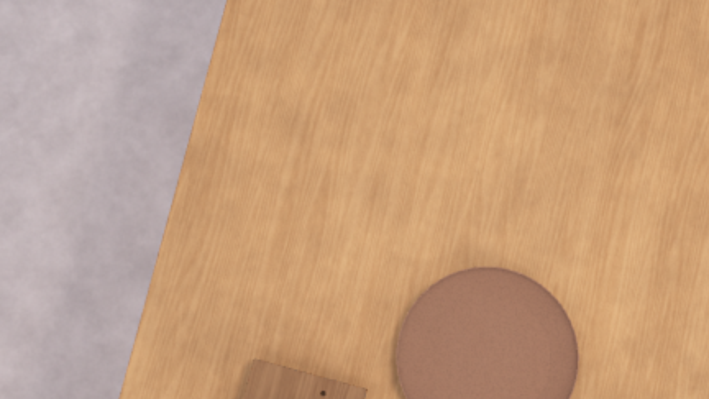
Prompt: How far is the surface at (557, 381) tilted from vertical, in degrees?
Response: 64

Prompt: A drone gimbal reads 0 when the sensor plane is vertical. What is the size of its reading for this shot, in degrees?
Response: 78

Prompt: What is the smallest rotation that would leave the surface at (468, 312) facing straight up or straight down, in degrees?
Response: 0

